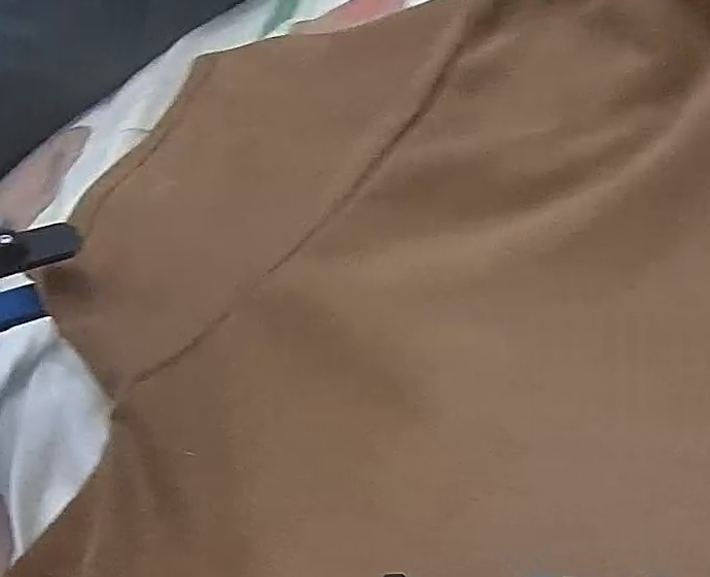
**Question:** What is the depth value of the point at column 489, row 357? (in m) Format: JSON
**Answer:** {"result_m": 0.227}

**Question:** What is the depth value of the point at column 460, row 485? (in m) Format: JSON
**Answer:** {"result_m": 0.209}

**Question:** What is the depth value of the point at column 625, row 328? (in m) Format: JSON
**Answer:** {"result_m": 0.211}

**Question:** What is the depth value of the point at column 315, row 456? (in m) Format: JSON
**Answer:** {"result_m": 0.236}

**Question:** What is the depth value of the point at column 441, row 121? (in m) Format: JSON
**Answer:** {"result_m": 0.277}

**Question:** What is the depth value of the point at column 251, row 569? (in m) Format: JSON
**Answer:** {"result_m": 0.224}

